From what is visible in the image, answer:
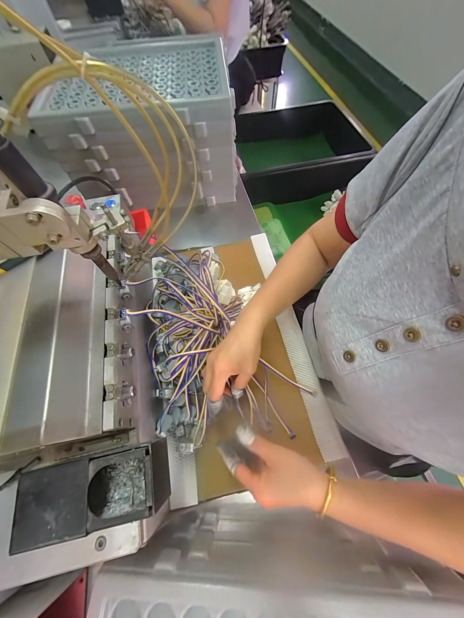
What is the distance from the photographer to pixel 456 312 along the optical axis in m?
0.174

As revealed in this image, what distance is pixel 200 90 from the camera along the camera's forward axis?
1.574ft

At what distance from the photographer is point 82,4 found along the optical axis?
775 millimetres

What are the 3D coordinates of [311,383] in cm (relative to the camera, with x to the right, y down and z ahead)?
(13.5, 12.7, 39.5)

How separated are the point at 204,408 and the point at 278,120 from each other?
146.6 centimetres

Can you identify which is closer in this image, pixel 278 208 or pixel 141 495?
pixel 141 495

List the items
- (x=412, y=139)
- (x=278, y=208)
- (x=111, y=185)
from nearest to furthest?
(x=412, y=139), (x=111, y=185), (x=278, y=208)

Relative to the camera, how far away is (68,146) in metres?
0.493

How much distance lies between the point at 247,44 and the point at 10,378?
206.4cm

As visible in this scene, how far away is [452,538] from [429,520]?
19 mm

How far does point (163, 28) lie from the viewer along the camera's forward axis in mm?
954

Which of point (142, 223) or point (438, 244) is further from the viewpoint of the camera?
point (142, 223)

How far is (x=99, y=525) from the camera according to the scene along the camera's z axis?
0.188 metres

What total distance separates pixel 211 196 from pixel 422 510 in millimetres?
704

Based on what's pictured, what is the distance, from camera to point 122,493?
0.775 ft

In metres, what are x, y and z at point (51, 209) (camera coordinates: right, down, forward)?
(-0.129, -0.071, 0.166)

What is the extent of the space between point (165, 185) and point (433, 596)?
0.480 metres

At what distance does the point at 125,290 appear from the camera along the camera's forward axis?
0.299m

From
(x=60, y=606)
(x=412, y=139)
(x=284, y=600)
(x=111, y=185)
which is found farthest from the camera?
(x=111, y=185)

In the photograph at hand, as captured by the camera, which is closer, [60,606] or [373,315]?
[373,315]

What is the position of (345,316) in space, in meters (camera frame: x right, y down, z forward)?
(0.118, 0.008, 0.242)

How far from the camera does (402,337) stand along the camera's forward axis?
0.655 ft

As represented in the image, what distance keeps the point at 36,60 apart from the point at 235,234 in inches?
29.86
